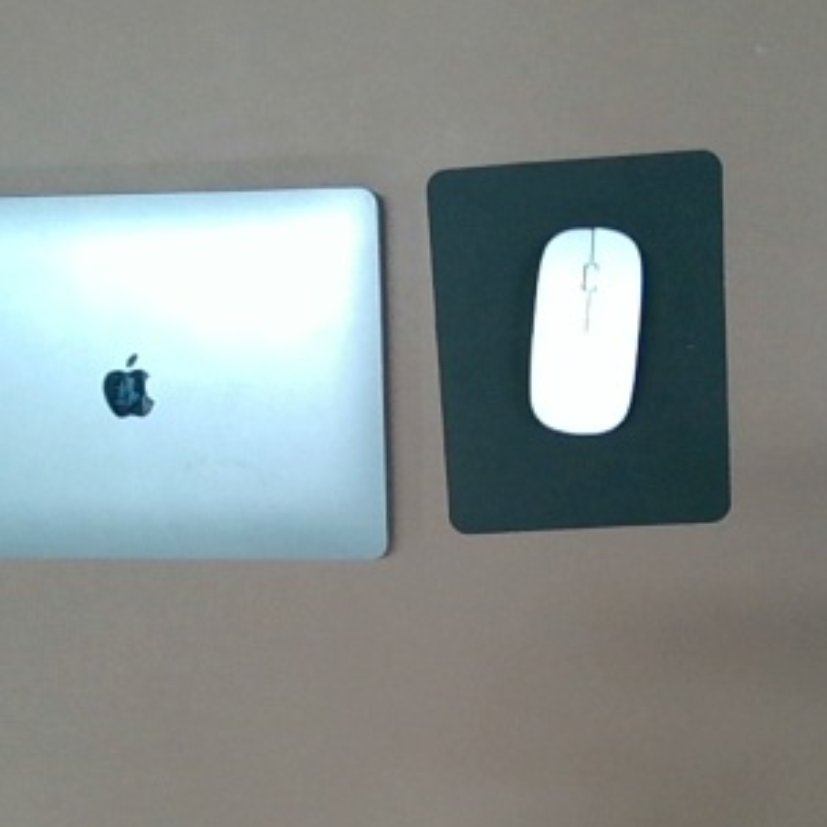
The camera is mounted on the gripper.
Query: Suppose the mouse at pixel (x=587, y=277) gets nudged to the right in the picture; would it end up more centred?
Result: no
Query: To tow the mouse at pixel (x=587, y=277) farther from the silver laptop at pixel (x=127, y=376), which way should the robot drag it, left or right?
Result: right
Query: In the sentence 'the mouse at pixel (x=587, y=277) is ___ than the silver laptop at pixel (x=127, y=376)', which word makes the sentence false, bigger or smaller?
Result: bigger
